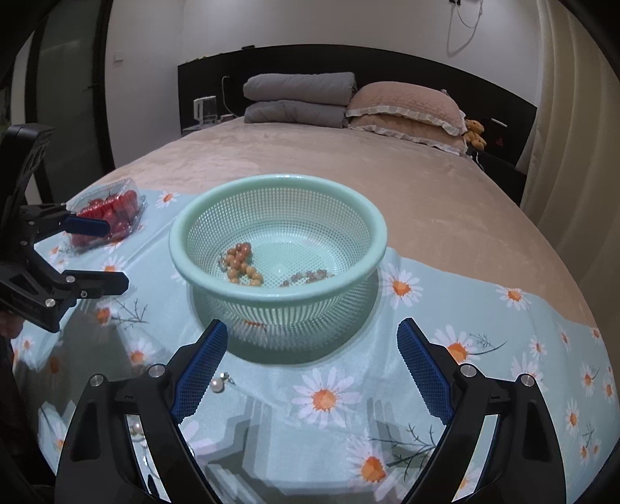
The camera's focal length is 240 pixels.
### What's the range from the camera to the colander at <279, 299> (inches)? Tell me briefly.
5.7in or so.

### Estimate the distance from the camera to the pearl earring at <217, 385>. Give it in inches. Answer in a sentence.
Its depth is about 6.5in.

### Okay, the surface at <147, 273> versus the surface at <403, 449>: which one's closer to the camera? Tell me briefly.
the surface at <403, 449>

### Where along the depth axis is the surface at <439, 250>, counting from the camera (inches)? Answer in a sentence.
The surface at <439, 250> sits about 12.3in away.

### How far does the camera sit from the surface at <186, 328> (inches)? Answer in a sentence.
The camera is 8.0in from the surface at <186, 328>.

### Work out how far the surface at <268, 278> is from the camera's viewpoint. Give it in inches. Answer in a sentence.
I'd say 10.2in.

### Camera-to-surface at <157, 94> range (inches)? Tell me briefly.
Depth: 55.1in.

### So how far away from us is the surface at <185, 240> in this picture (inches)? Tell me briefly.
Estimated at 8.0in.

